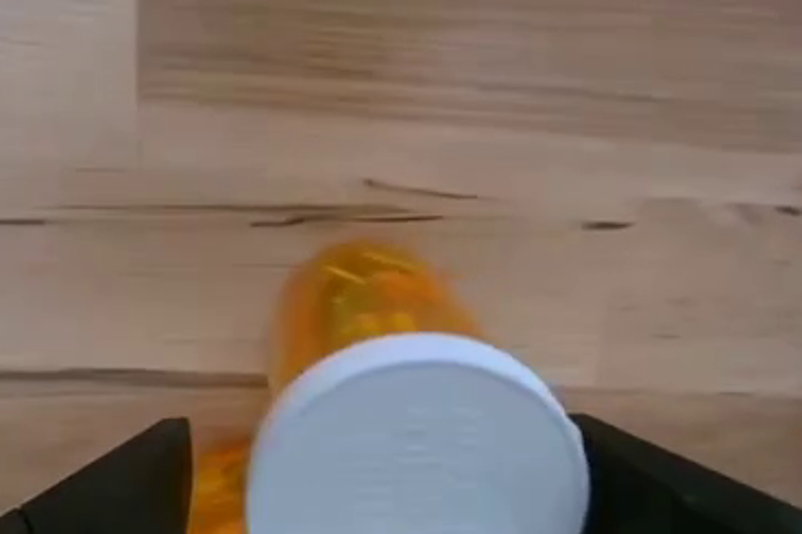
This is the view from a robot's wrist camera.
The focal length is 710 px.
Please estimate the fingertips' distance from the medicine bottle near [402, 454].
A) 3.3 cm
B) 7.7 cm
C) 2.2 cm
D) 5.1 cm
C

